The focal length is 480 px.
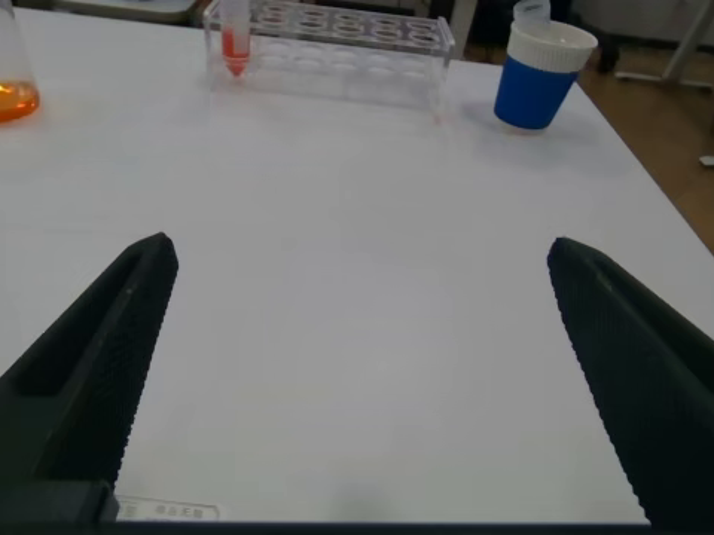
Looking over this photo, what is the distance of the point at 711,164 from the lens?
2.12 meters

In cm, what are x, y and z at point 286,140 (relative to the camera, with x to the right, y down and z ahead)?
(-6.6, -11.8, 44.5)

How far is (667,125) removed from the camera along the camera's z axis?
244.6cm

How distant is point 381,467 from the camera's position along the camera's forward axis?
23.3 centimetres

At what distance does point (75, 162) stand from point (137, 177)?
5.5 cm

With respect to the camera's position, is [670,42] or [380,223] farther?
[670,42]

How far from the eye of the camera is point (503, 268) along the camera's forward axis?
1.160 ft

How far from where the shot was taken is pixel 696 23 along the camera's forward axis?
2643 millimetres

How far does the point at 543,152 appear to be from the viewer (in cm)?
48.8

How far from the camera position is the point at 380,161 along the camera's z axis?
1.440 feet

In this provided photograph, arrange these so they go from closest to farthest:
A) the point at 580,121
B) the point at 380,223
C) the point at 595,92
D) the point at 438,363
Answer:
the point at 438,363
the point at 380,223
the point at 580,121
the point at 595,92

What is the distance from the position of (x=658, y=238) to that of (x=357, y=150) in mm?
261

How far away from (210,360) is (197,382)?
0.01 metres

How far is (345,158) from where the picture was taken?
0.44m

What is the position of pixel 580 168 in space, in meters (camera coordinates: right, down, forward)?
(0.213, -0.094, 0.475)

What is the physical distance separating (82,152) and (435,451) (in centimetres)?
36.0

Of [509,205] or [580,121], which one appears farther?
[580,121]

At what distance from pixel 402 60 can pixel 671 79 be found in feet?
9.94

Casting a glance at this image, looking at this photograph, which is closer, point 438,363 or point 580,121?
point 438,363

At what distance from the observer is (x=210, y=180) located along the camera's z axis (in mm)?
385

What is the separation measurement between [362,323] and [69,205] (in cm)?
23.1

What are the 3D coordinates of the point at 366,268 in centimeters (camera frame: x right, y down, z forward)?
(0.6, 0.1, 33.4)

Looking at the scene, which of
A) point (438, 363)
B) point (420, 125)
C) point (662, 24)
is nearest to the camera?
point (438, 363)
